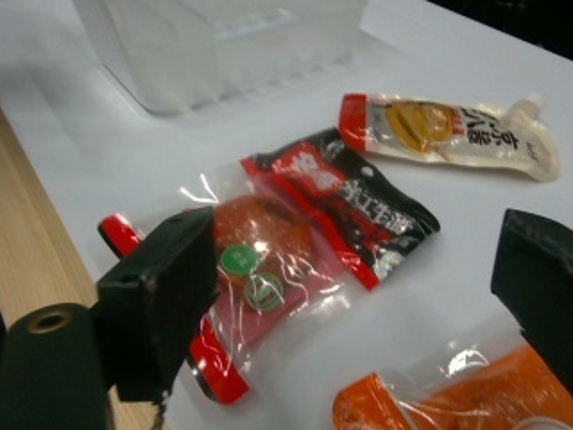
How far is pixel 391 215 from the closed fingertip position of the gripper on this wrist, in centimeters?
11.1

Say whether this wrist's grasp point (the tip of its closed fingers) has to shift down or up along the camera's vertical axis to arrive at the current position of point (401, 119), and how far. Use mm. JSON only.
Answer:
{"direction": "up", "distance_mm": 77}

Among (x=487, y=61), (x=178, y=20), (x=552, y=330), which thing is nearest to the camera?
(x=552, y=330)

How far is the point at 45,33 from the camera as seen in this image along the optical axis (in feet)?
1.31

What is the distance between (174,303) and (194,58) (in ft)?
0.78

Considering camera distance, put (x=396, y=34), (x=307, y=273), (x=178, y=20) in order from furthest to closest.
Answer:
1. (x=396, y=34)
2. (x=178, y=20)
3. (x=307, y=273)

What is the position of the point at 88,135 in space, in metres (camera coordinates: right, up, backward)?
(-0.139, 0.057, -0.286)

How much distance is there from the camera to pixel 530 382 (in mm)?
151

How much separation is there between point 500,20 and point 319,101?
1.61m

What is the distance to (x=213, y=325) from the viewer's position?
0.565 feet

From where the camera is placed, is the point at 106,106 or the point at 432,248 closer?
the point at 432,248

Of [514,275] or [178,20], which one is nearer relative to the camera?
[514,275]

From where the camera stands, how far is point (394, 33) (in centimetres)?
43.5

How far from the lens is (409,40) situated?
16.66 inches

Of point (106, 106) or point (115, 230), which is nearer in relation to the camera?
point (115, 230)

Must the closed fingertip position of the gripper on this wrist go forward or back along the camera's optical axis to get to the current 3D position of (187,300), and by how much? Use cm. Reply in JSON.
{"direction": "back", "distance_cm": 2.9}

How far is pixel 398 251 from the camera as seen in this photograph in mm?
201

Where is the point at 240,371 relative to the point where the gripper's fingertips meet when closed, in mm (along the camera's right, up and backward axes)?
(-36, -59, -53)

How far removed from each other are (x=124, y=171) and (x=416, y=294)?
0.20m

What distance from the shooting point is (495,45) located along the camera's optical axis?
42.3 cm

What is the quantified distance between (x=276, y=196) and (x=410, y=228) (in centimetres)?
7.7

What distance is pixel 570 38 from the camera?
144.7 cm

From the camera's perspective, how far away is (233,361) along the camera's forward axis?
16.5cm

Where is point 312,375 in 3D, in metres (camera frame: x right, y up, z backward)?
(0.012, -0.070, -0.169)

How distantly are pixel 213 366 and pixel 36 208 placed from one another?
17.2 cm

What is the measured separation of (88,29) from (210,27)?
12.4cm

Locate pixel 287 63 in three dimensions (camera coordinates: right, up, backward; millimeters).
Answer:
(1, 130, -335)
